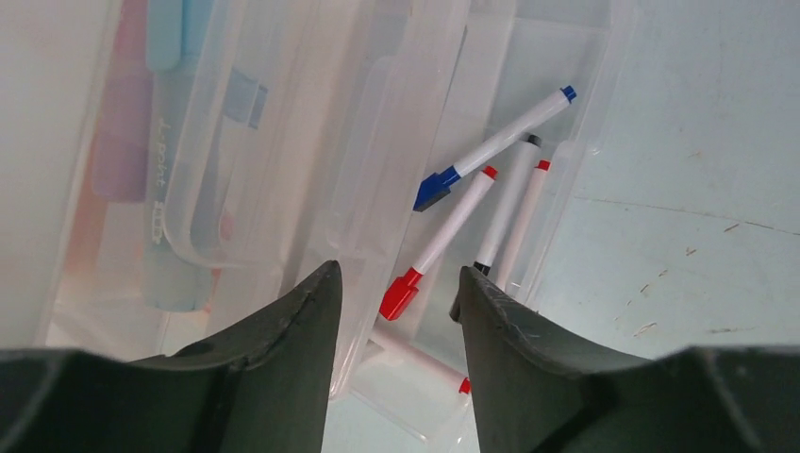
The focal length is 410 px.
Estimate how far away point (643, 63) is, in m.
0.203
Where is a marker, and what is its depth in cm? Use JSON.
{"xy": [401, 293], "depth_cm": 23.5}
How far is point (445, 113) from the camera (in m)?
0.248
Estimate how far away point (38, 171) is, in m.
0.066
